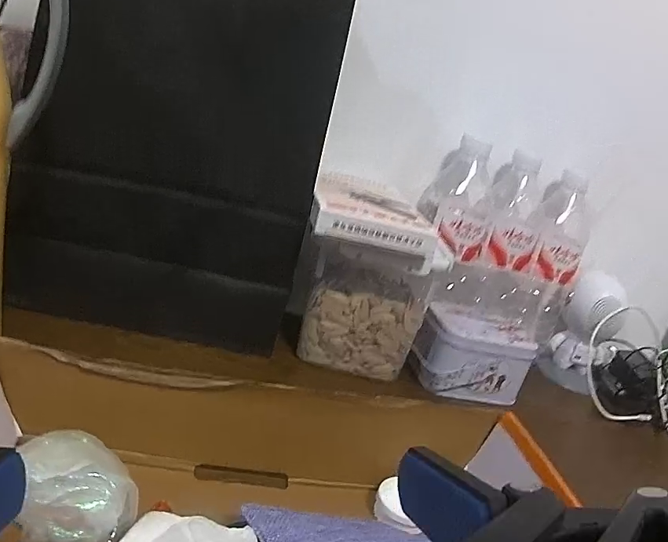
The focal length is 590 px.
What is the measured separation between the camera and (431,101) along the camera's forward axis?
1.883 feet

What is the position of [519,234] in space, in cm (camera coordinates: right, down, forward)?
(19.2, -3.9, 58.3)

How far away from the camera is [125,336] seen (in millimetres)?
472

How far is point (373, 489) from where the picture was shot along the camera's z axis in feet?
1.196

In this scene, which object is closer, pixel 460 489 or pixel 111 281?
pixel 460 489

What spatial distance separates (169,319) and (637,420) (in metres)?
0.523

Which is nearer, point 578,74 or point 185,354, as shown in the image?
point 185,354

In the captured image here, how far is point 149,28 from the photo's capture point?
418 mm

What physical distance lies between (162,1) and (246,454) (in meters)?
0.342

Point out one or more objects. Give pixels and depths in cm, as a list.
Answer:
- box [241, 412]: 32.6 cm

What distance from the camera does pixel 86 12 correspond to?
40.8 cm

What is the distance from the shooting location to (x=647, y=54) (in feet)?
1.924

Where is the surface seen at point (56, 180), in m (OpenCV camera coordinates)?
(-0.224, -0.077, 0.438)

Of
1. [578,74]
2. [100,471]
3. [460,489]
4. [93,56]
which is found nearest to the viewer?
[460,489]

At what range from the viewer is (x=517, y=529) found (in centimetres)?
8.4

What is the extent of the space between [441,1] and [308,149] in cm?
23.6

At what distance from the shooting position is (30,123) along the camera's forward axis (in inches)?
13.15
